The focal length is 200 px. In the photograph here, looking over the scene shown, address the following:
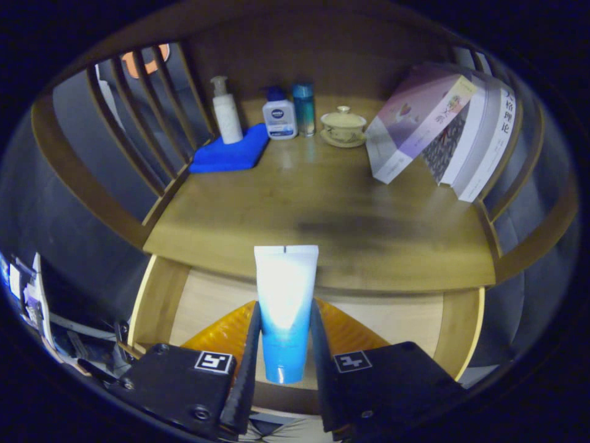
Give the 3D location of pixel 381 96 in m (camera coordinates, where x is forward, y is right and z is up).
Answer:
(0.276, 0.169, 0.274)

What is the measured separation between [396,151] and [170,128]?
36.6cm

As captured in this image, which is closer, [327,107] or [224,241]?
[224,241]

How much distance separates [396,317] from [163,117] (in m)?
0.543

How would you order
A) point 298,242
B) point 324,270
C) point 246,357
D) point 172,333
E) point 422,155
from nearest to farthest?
point 246,357 < point 324,270 < point 298,242 < point 172,333 < point 422,155

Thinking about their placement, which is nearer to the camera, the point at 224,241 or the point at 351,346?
the point at 351,346

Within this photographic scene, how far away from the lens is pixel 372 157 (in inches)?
11.35

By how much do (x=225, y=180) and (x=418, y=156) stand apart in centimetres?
36.2

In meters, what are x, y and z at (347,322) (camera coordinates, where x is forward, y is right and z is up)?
(0.097, 0.031, -0.066)

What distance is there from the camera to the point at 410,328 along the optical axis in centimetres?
23.4

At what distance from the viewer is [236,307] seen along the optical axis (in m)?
0.291

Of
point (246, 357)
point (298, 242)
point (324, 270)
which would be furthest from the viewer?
point (298, 242)

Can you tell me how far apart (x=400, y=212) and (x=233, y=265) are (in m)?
0.222

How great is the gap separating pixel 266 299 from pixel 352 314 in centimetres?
20.9

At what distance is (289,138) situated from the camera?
36.9 cm

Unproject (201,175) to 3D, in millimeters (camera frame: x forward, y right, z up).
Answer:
(330, -172, 98)

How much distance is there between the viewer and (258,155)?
334 millimetres

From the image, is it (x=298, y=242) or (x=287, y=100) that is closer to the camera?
(x=298, y=242)

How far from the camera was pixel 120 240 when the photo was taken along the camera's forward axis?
0.776m

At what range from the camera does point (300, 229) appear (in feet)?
0.771

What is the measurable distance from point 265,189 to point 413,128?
0.231 meters

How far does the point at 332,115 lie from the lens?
0.983ft

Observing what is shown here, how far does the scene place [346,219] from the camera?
0.779 ft
